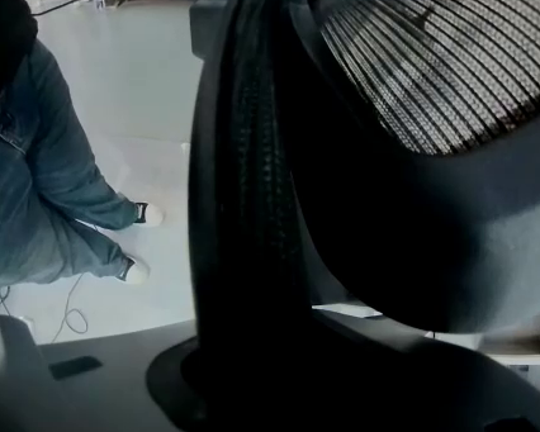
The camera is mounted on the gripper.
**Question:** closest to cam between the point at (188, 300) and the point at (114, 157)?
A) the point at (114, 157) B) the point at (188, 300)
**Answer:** B

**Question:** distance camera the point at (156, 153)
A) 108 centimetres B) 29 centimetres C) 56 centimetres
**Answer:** A

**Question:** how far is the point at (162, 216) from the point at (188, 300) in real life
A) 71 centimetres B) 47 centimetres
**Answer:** B

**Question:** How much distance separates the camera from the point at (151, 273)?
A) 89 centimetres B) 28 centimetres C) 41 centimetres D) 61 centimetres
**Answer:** A

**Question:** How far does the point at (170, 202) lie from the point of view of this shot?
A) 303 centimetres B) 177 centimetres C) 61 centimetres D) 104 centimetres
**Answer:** D

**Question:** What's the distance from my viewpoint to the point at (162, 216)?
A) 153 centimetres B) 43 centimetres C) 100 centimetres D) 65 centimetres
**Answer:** C

